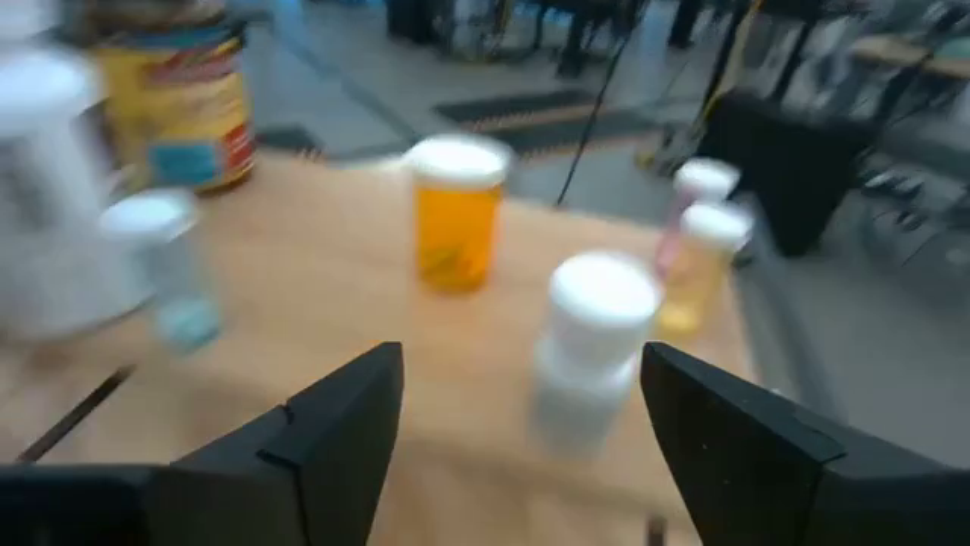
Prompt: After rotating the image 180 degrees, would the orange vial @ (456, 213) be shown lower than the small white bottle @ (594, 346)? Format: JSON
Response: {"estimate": "yes"}

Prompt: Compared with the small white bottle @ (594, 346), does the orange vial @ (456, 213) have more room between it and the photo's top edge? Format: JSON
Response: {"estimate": "no"}

